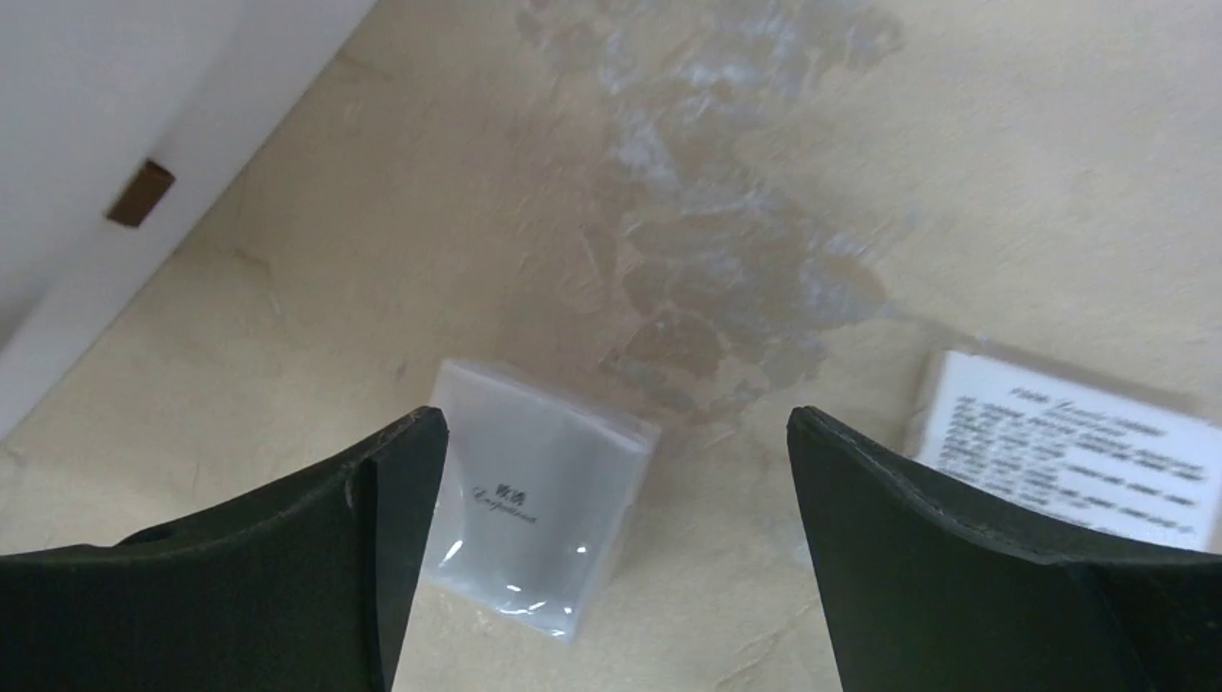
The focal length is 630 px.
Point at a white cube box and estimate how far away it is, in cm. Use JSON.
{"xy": [535, 499], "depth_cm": 15.5}
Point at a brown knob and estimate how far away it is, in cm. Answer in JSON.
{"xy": [139, 192], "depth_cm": 19.4}
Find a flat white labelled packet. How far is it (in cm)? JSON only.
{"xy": [1074, 447], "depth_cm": 17.2}
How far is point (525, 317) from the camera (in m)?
0.207
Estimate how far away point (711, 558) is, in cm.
19.6
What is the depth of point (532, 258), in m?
0.208
